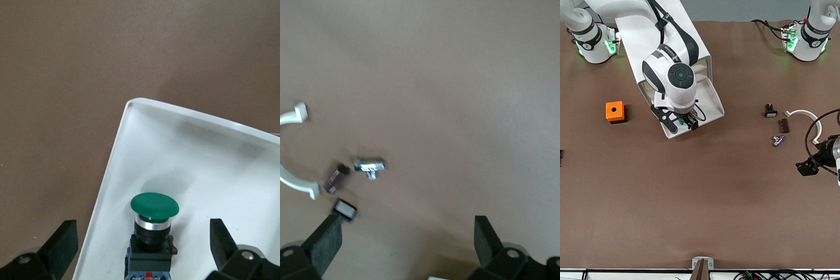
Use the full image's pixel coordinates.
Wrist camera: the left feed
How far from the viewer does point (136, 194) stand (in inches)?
7.56

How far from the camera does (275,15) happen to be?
0.874 feet

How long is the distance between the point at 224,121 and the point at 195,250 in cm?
13.1

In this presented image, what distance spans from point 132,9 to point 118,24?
2.4 cm

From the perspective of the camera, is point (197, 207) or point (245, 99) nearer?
point (197, 207)

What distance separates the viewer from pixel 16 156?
0.272 m

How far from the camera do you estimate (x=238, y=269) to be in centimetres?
9.1

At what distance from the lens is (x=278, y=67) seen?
274mm

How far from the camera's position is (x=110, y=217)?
19.3 centimetres

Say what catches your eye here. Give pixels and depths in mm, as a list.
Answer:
- drawer (163,151): 189 mm
- green button (152,224): 165 mm

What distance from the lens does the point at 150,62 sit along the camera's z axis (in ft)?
0.875

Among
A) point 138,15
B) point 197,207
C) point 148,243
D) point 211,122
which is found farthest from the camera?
point 138,15

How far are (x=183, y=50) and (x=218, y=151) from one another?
13.8 centimetres

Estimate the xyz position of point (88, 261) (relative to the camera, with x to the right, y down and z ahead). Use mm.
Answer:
(-45, 106, 199)

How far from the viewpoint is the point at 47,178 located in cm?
27.7

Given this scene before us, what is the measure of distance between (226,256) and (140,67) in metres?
0.217

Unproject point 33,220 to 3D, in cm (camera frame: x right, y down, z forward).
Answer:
(-12.9, 9.8, 28.2)

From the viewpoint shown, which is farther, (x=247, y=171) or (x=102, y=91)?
(x=102, y=91)
